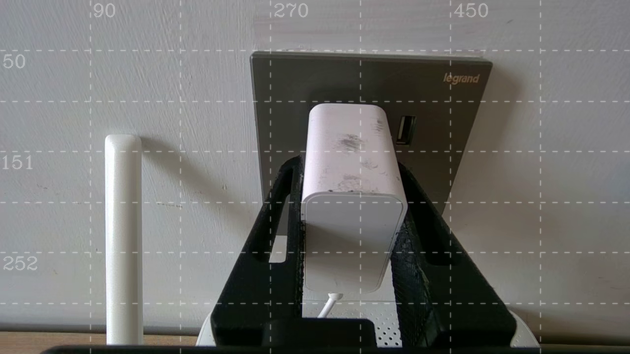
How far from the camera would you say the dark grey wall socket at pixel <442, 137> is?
Approximately 0.131 m
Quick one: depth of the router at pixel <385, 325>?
Approximately 0.202 m
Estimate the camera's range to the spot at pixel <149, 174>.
Approximately 0.154 m
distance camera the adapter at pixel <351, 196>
Approximately 0.090 m
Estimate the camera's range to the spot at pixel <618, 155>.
Approximately 0.149 m
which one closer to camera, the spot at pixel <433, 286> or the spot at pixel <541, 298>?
The spot at pixel <433, 286>
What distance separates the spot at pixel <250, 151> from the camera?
Approximately 0.145 m
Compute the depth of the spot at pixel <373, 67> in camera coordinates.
Approximately 0.115 m
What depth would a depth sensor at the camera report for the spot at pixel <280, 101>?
Approximately 0.123 m
